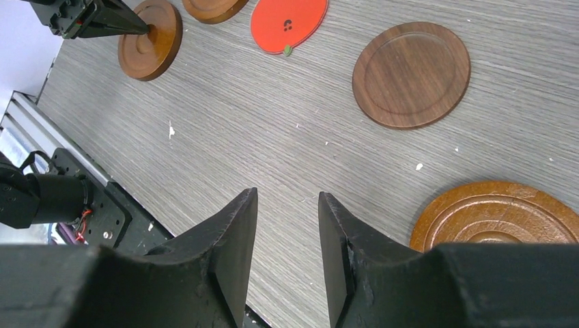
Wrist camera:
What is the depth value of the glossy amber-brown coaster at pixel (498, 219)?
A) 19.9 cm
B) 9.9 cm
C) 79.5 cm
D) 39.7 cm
A)

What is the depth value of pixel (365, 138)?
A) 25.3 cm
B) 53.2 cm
A)

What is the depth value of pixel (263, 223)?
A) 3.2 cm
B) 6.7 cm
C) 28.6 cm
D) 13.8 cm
C)

